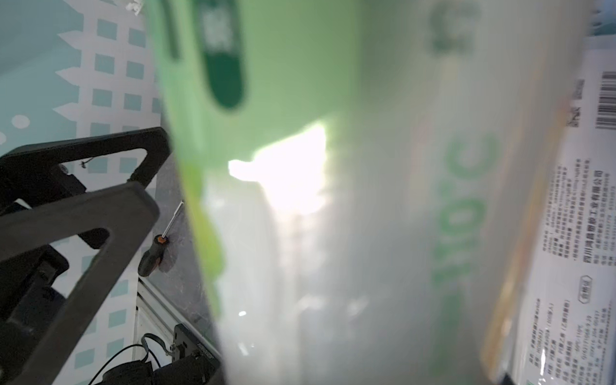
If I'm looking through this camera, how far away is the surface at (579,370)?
6.3 inches
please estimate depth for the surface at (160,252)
26.3 inches
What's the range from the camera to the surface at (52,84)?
25.1 inches
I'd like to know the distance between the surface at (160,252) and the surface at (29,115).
12.0 inches
